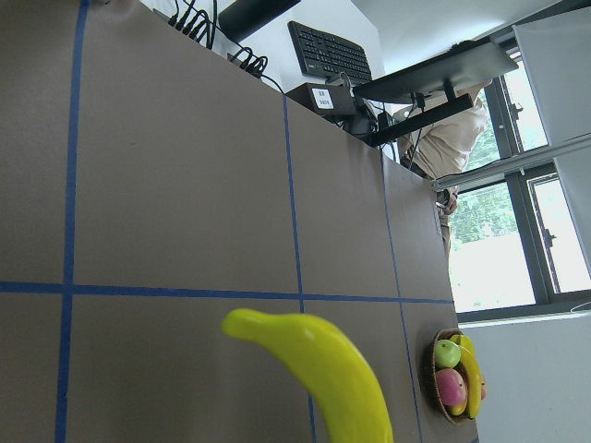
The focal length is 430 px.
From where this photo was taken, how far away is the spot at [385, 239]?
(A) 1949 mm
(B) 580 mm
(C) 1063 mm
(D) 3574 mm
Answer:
(C)
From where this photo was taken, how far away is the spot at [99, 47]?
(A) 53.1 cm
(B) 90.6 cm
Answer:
(A)
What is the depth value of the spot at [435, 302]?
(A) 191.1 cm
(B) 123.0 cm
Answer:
(B)
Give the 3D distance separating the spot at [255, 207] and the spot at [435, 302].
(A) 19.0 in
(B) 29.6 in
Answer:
(B)
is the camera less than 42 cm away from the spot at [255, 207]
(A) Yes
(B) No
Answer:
(B)
